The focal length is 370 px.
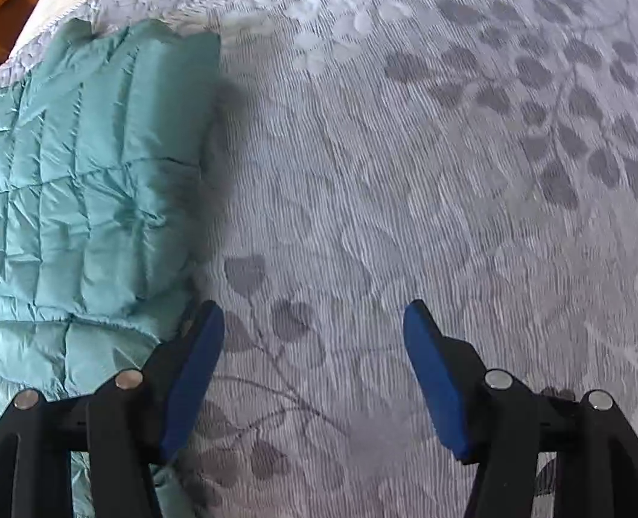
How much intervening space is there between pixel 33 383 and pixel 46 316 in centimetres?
5.3

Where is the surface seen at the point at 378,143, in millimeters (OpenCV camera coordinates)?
(32, -61, 189)

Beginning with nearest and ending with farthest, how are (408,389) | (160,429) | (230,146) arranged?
(160,429) → (408,389) → (230,146)

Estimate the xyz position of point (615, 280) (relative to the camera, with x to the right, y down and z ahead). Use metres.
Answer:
(0.148, 0.016, 0.142)

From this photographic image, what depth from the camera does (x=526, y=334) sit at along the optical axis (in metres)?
0.151

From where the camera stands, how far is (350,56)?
20.5cm

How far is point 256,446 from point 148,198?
0.469 ft

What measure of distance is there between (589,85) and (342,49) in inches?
6.32

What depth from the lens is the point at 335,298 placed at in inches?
7.08

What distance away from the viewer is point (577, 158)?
15.7cm

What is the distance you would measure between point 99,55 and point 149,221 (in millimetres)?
173

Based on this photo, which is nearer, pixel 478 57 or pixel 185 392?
pixel 185 392

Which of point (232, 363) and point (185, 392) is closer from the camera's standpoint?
point (185, 392)

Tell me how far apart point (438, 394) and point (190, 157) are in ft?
0.556

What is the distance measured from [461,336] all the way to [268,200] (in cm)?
12.2

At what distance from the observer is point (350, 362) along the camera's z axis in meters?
0.172

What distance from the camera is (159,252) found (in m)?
0.180

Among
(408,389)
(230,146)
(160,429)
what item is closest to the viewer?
(160,429)

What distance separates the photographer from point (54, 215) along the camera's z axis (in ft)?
0.670

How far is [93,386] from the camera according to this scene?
0.176 m

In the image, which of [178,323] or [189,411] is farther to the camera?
[178,323]

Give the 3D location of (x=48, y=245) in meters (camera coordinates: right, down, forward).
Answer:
(-0.184, -0.004, 0.204)

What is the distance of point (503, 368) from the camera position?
0.151m
